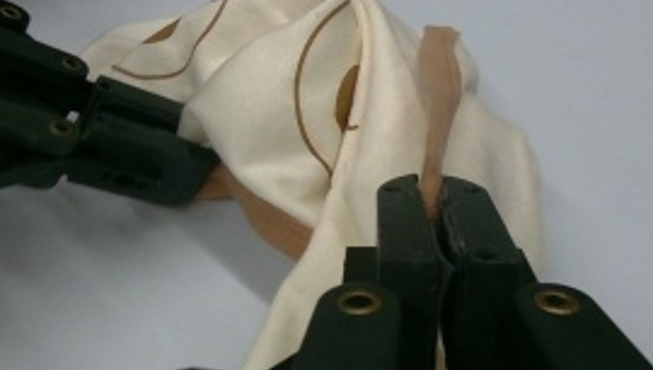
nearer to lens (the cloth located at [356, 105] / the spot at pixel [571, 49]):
cloth located at [356, 105]
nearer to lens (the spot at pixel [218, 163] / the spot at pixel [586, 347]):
spot at pixel [586, 347]
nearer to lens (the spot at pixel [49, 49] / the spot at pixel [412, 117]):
spot at pixel [412, 117]
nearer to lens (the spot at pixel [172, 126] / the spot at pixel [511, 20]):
spot at pixel [172, 126]
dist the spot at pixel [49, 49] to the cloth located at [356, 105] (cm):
9.4
